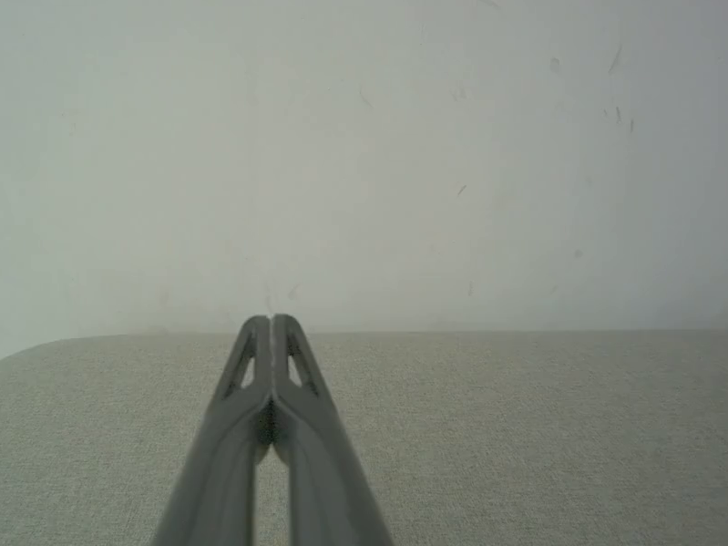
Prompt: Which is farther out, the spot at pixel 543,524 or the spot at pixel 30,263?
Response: the spot at pixel 30,263

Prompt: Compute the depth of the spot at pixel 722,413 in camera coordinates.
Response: 0.324 meters

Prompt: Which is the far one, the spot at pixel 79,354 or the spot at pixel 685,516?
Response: the spot at pixel 79,354

